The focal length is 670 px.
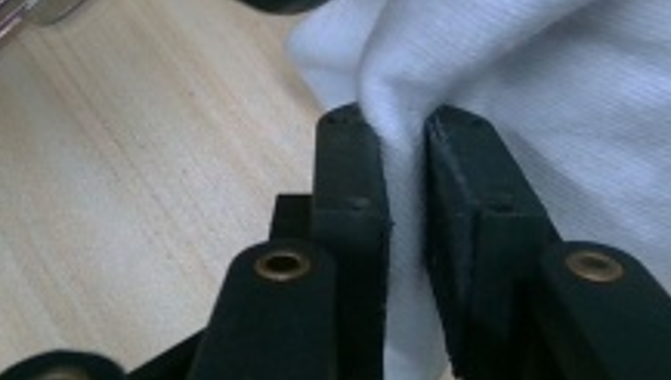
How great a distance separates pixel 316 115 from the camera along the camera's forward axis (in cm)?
14.6

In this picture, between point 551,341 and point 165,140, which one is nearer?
point 551,341

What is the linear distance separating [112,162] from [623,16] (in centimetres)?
11.5

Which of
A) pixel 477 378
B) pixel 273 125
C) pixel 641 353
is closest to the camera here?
pixel 641 353

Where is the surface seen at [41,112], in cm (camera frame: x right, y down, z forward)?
(-7.0, -1.9, 16.0)

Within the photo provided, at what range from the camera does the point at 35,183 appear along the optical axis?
6.23 inches

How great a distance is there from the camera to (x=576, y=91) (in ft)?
0.282

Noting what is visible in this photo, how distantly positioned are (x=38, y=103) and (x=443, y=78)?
0.115 meters

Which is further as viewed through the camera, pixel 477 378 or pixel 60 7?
pixel 60 7

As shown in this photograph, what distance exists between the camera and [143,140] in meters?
0.154

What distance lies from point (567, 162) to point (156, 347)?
3.86 inches

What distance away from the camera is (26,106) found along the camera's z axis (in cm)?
16.1

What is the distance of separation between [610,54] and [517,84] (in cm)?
1.3

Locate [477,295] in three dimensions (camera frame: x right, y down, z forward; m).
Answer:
(0.015, 0.011, 0.071)

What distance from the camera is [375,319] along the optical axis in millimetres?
72

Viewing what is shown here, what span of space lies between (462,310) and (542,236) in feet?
0.039

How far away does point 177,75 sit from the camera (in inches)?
6.04

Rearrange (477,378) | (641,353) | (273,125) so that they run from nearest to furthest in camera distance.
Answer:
1. (641,353)
2. (477,378)
3. (273,125)

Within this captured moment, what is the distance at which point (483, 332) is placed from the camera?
0.073 metres

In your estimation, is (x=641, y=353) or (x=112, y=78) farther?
(x=112, y=78)

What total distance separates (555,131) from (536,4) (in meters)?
0.024

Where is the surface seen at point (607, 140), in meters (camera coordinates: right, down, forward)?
(0.035, -0.006, 0.086)

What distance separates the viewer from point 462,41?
0.076 metres
